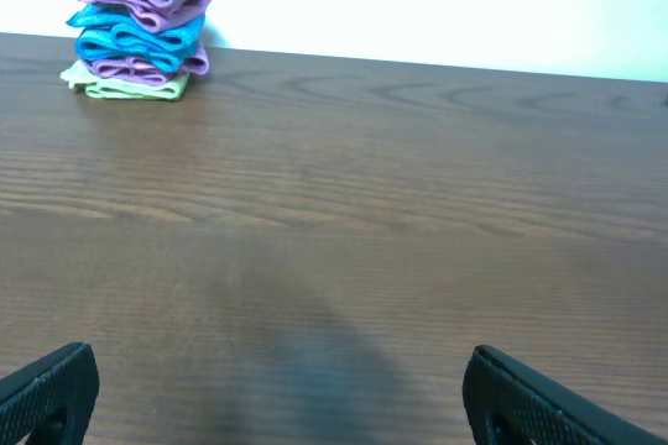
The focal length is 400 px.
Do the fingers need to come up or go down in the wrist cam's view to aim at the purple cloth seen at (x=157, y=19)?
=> up
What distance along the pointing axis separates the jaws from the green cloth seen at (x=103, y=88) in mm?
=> 381 millimeters
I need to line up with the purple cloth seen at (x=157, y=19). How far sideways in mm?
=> 114 millimeters left
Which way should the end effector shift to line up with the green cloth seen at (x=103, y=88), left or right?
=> left
